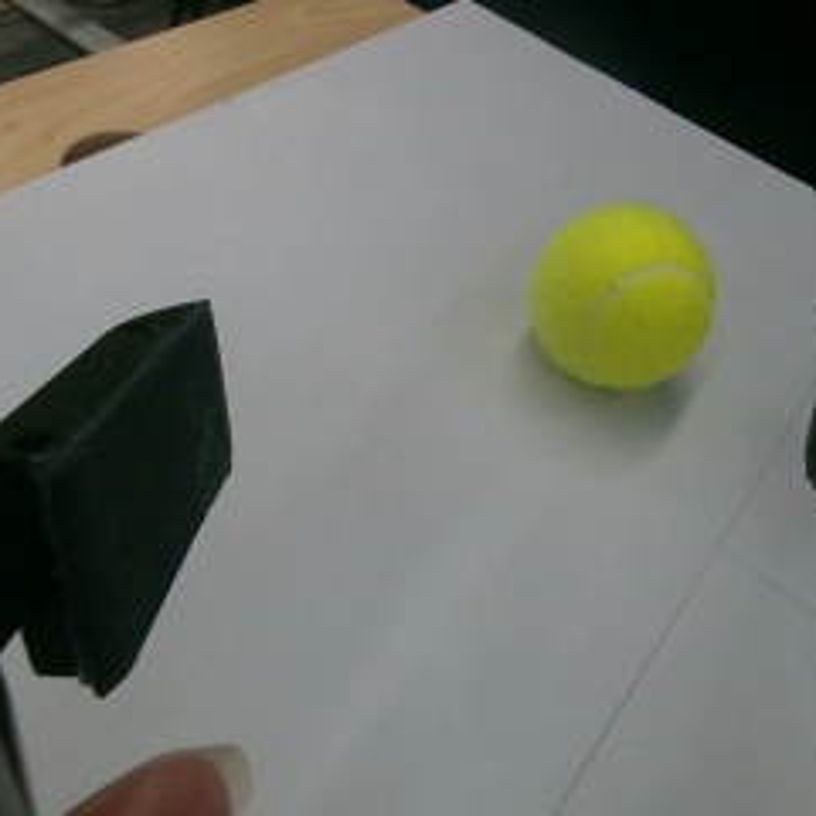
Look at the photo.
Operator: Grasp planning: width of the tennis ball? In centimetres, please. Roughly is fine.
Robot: ~6 cm
